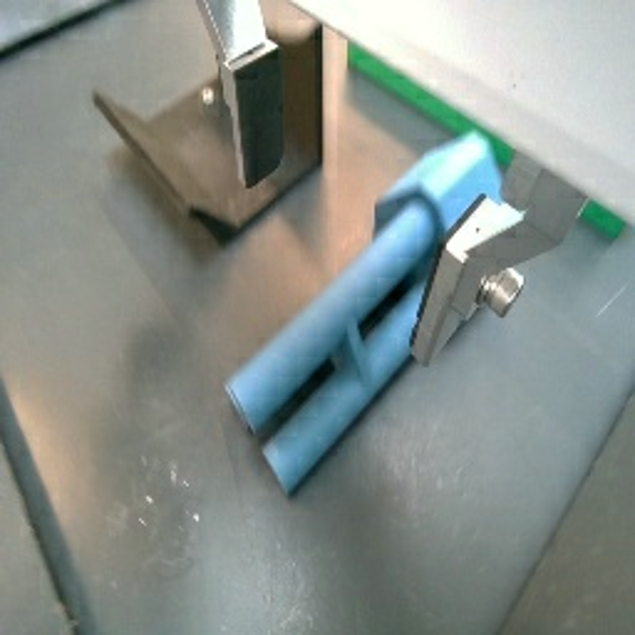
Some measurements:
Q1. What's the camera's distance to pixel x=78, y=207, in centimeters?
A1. 26.8

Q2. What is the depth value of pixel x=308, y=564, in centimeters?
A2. 16.6

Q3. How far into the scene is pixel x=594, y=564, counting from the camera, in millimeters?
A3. 144

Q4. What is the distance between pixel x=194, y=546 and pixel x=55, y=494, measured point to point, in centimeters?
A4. 7.2

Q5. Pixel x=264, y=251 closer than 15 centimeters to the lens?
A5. no

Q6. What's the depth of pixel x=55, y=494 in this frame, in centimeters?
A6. 18.2

